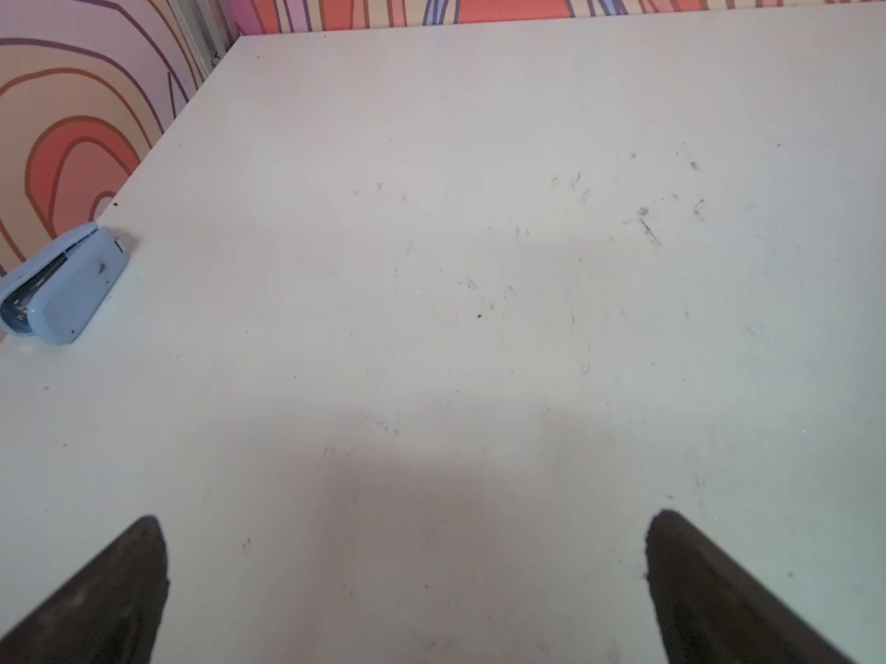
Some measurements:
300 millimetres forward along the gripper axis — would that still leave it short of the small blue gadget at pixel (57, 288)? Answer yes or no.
No.
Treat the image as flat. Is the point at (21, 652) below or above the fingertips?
Below.
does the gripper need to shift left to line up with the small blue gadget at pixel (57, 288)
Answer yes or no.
Yes.
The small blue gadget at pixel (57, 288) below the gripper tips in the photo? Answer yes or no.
No.
